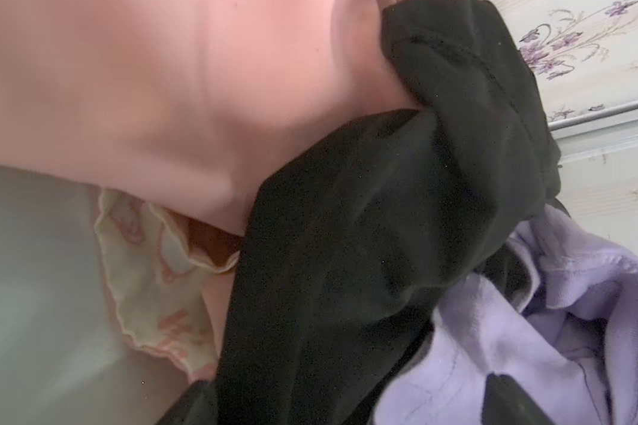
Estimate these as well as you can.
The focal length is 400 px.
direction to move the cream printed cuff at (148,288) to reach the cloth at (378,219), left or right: right
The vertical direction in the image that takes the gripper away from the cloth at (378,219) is down.
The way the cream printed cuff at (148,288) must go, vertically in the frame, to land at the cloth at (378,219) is up.
